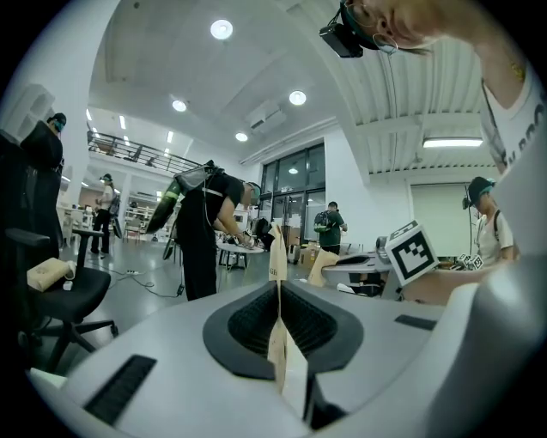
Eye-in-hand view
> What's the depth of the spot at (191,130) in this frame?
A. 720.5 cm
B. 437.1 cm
B
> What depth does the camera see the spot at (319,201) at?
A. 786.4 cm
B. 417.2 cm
B
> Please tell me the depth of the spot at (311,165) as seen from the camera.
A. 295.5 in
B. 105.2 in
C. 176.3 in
C
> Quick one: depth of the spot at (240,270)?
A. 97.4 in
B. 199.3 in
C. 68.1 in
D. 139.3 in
A
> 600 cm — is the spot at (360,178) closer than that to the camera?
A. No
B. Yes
B
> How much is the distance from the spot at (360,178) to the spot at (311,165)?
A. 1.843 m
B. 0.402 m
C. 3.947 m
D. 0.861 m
A
